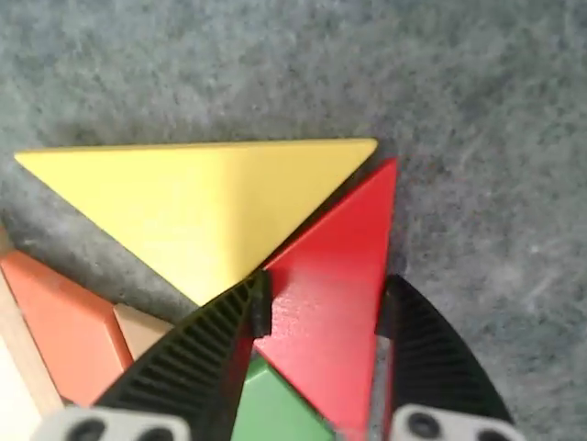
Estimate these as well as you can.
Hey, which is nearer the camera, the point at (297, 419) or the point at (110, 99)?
the point at (110, 99)
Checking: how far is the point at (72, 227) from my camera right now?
12.4 cm
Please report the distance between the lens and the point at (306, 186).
11.1 cm
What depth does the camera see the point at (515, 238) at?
11.7 cm
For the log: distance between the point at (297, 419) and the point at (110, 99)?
11.4 cm
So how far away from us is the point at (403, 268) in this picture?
12.2 cm
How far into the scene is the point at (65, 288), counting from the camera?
12.7 cm
